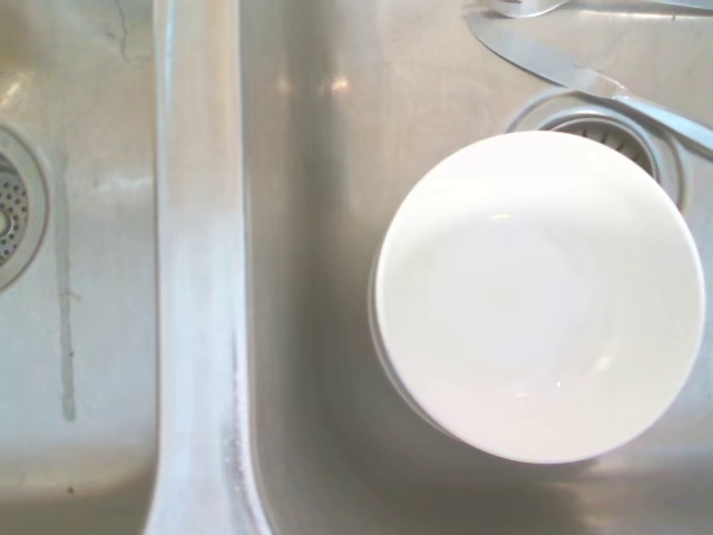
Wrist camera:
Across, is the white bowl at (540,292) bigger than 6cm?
Yes.
